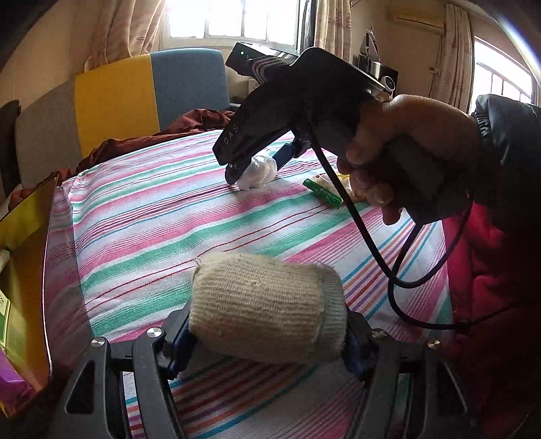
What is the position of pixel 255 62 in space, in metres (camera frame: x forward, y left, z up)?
(0.111, 0.007, 0.125)

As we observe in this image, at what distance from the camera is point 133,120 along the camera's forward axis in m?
0.645

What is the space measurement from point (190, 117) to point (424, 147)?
63.1 cm

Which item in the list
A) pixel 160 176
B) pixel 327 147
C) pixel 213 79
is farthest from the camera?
pixel 213 79

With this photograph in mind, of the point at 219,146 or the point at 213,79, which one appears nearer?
the point at 219,146

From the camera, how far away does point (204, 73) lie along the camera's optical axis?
733 millimetres

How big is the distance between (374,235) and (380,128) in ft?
0.353

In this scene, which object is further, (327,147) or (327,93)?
(327,147)

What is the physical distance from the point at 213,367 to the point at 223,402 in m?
0.020

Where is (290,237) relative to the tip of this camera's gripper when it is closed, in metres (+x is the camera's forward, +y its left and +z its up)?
(0.037, -0.020, 0.033)

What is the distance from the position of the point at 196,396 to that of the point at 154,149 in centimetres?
40.7

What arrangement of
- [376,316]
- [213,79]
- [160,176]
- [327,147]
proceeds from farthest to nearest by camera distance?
[213,79] → [160,176] → [327,147] → [376,316]

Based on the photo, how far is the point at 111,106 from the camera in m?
0.552

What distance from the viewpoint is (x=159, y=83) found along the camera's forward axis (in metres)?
0.635

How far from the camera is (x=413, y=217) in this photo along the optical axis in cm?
10.7

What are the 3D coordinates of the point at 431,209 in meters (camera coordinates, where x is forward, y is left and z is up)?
(0.093, -0.098, 0.015)

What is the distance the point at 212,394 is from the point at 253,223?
0.445 ft

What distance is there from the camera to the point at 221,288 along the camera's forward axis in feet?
0.284

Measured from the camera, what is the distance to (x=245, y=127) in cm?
12.9

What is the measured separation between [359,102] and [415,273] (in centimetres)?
13.8

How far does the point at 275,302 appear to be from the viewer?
8.4 centimetres

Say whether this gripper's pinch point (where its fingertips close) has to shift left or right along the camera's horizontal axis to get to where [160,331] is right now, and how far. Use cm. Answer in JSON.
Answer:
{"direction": "left", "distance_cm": 4.5}

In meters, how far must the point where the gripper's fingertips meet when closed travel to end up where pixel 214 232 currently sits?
0.066

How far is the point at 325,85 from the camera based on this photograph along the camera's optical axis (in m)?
0.092

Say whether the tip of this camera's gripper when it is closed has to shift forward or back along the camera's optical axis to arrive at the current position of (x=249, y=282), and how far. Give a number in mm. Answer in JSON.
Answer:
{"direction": "back", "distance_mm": 41}

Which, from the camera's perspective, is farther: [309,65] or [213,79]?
[213,79]

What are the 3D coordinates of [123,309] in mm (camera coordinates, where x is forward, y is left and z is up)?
(103, 90, -47)
